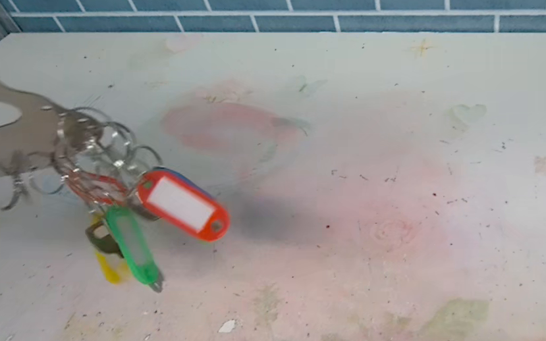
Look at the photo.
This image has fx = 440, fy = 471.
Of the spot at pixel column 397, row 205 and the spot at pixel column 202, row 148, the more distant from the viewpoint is the spot at pixel column 202, row 148.
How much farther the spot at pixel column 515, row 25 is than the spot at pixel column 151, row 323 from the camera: 6.1 inches.
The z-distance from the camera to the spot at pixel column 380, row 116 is 18.2 inches.
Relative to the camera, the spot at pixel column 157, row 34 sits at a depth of 28.9 inches.
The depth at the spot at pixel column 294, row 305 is 13.2 inches.
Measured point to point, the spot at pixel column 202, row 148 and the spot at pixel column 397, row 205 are 8.9 inches apart.
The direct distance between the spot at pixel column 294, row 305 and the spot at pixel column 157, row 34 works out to 20.0 inches.
